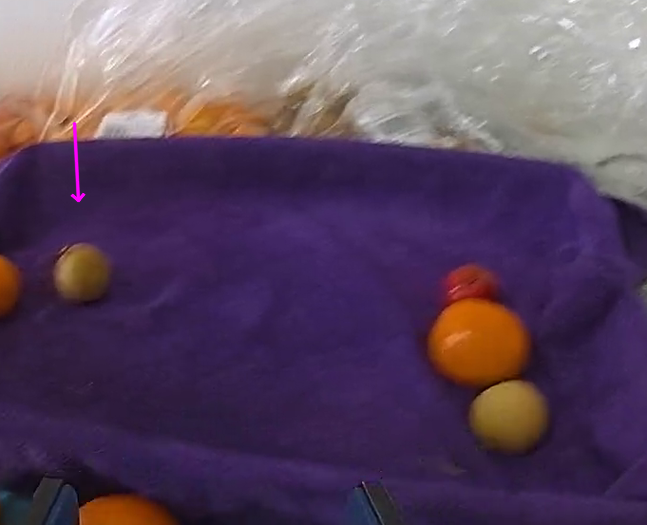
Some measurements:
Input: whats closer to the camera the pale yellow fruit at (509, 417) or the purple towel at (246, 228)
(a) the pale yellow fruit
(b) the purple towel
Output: a
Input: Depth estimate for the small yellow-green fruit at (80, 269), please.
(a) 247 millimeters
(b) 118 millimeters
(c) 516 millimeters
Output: a
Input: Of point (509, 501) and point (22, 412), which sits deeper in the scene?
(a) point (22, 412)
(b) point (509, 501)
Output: a
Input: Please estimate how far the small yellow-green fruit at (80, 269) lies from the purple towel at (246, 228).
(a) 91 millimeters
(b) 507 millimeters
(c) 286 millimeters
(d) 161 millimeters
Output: a
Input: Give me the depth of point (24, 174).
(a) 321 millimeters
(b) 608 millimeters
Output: a
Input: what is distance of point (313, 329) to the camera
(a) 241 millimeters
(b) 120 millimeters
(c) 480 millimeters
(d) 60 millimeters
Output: a
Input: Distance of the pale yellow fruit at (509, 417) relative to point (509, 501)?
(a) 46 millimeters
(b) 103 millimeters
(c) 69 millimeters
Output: a
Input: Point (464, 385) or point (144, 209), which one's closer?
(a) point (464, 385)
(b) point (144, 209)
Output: a
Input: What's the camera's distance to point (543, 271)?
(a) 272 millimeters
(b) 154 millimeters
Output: a
